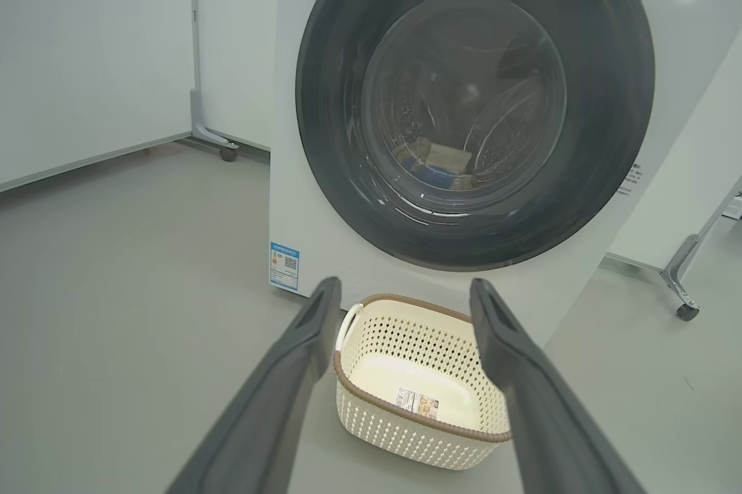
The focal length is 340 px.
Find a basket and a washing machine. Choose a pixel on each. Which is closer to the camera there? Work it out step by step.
Basket: at (420, 402), depth: about 58.8 cm
Washing machine: at (481, 115), depth: about 51.8 cm
Comparison: 51.8 < 58.8
Closer: washing machine
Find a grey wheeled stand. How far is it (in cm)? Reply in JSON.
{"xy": [686, 313], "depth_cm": 105.5}
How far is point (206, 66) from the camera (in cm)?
115.1
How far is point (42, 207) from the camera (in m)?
0.824
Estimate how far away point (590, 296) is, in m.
1.043
